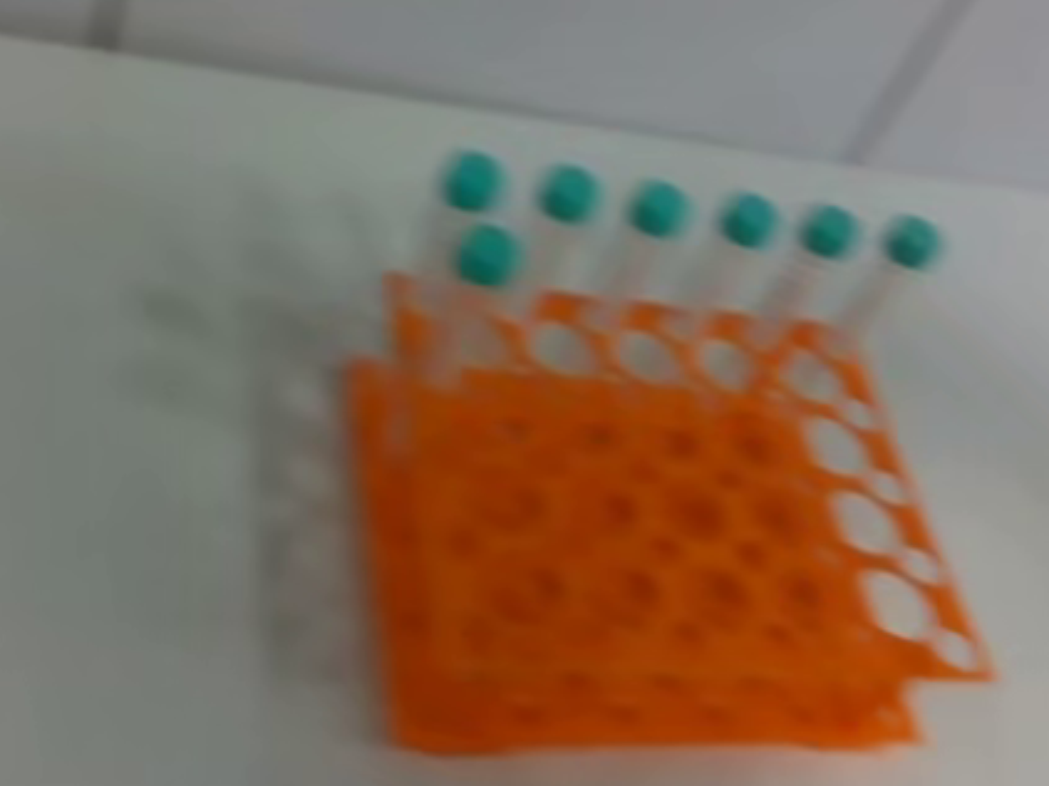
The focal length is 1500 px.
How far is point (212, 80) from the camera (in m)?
0.67
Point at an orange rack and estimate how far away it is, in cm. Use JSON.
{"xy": [618, 559], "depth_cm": 51.3}
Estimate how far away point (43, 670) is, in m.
0.46
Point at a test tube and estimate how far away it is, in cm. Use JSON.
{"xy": [911, 244], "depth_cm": 55.8}
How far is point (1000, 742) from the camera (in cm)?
57.5
